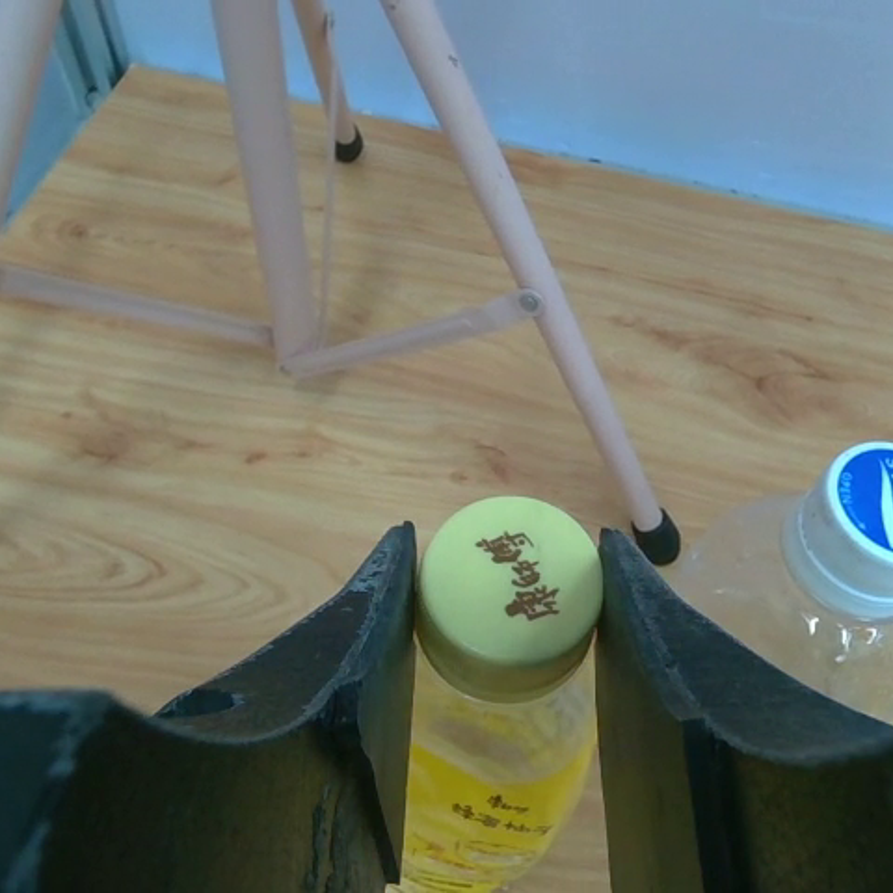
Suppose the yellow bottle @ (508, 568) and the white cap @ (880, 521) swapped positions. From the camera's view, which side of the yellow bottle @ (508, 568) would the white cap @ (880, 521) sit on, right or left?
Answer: Left.
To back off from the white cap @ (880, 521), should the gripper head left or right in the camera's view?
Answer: Left.
